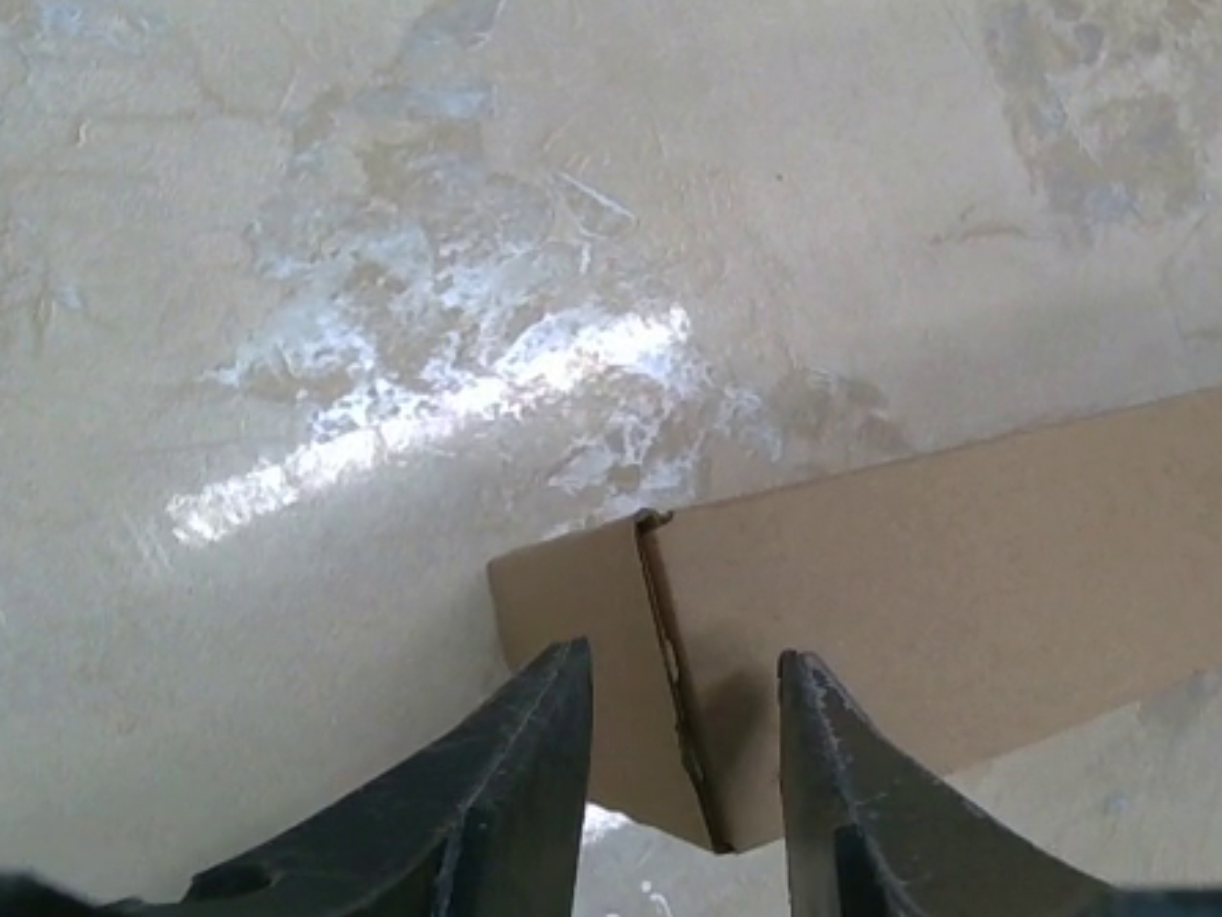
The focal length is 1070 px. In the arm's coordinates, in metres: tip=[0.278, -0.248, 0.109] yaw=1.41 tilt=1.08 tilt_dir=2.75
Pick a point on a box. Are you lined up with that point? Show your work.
Box: pixel (1003, 588)
Spot straight below the gripper: (674, 671)
Gap right in the image ≈ 0.059 m
Gap up in the image ≈ 0.014 m
Image right, in the arm's axes = (cos(yaw), sin(yaw)) = (cos(1.41), sin(1.41)) = (0.160, 0.987)
Image up, in the arm's axes = (-sin(yaw), cos(yaw)) = (-0.987, 0.160)
Move = gap right × image right + gap up × image up = 0.059 × (0.160, 0.987) + 0.014 × (-0.987, 0.160) = (-0.004, 0.060) m
Target = tip + move = (0.278, -0.248) + (-0.004, 0.060) = (0.274, -0.188) m
Length of the move = √((-0.004)² + 0.060²) = 0.060 m
Lined up (within 0.02 m)? 0.060 ≥ 0.02, so no
